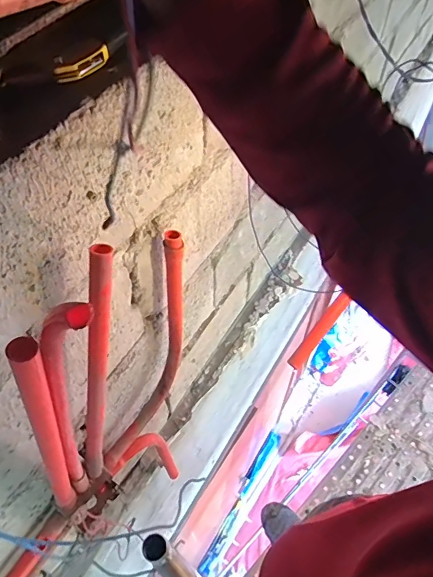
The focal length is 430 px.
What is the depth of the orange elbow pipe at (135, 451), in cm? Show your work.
Opposite edges: (112, 472), (179, 472)
True span ≈ 14.8 cm
Span in pixels = 179 − 112 = 67 px
Depth = focal length × true span ÷ span in pixels = 430 × 14.8 ÷ 67 = 95.0 cm
